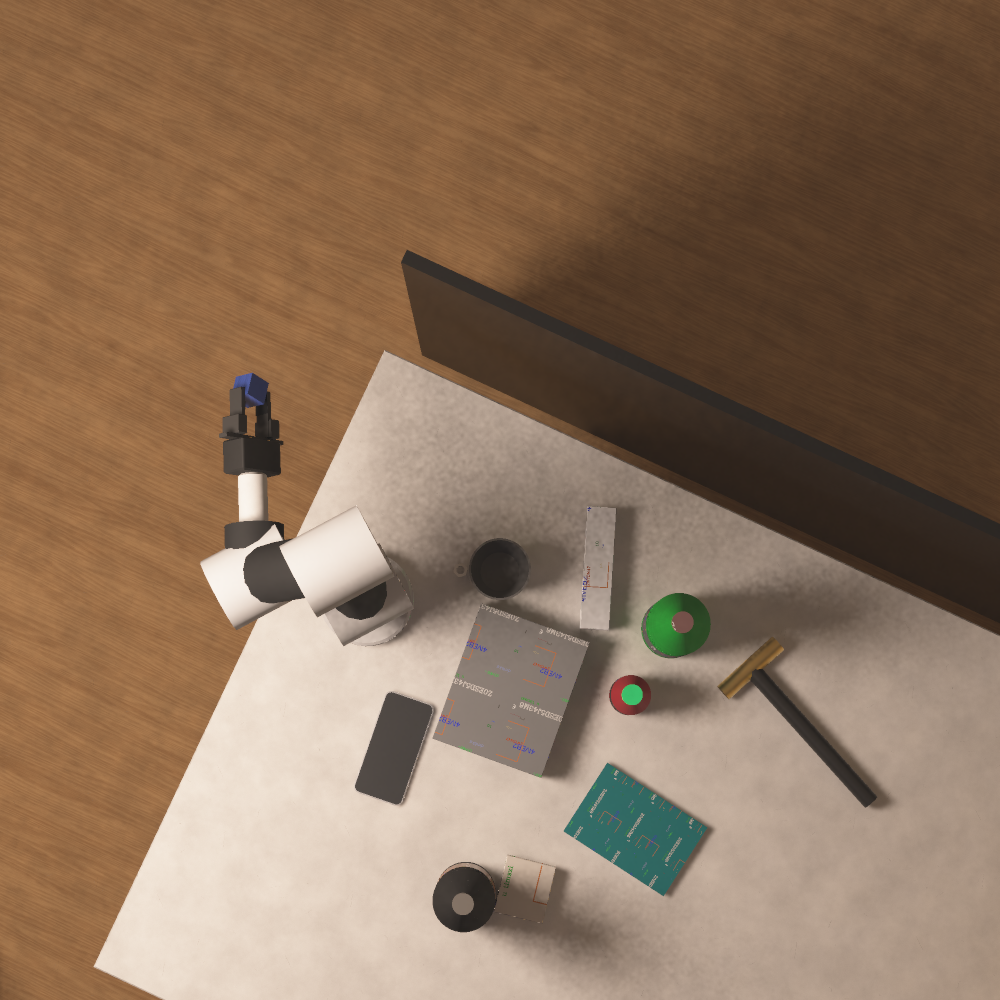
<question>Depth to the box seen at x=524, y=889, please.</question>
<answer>4.50 meters</answer>
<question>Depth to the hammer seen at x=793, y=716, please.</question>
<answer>4.52 meters</answer>
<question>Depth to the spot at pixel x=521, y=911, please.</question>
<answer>4.50 meters</answer>
